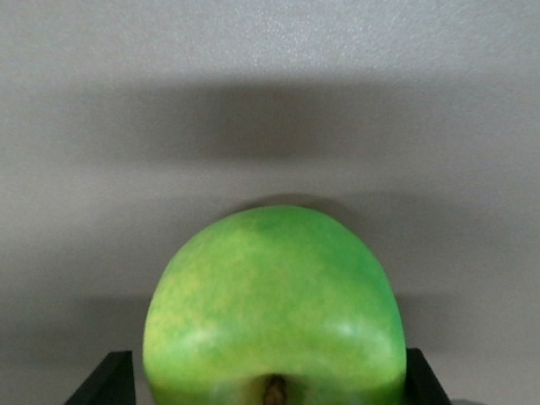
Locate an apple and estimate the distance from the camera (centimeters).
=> (273, 338), 11 cm
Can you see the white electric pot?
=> no
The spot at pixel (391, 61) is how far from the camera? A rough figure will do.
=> 16 cm
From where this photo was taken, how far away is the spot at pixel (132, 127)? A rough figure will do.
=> 17 cm
